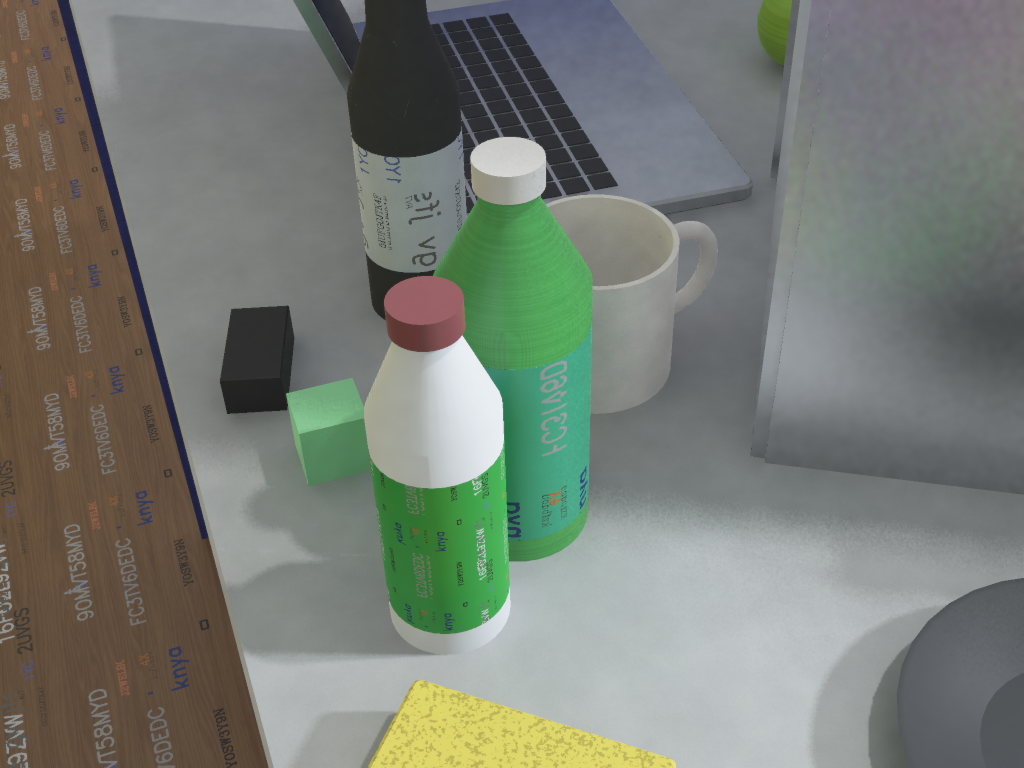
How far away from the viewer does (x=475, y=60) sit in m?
0.98

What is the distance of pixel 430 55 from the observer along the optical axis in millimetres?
670

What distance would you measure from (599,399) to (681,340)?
0.08 meters

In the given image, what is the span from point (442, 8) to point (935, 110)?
62.9 cm

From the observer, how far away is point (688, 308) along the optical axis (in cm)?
77.3

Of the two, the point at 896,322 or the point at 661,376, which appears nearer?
the point at 896,322

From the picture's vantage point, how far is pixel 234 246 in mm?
832

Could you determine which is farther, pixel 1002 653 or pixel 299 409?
pixel 299 409

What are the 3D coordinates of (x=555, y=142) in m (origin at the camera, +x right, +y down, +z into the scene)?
(0.030, -0.165, 0.892)

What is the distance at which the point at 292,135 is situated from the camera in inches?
36.73

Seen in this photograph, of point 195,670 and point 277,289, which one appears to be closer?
point 277,289

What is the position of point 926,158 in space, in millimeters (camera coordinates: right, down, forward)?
(172, -94, 544)

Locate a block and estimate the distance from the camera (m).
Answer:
(329,431), 0.652 m

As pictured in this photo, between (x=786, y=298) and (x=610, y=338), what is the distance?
0.10m

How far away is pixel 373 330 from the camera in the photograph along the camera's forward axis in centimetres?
76.5

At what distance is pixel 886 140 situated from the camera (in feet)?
1.78

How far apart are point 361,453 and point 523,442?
0.12m

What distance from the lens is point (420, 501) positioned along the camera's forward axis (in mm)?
524
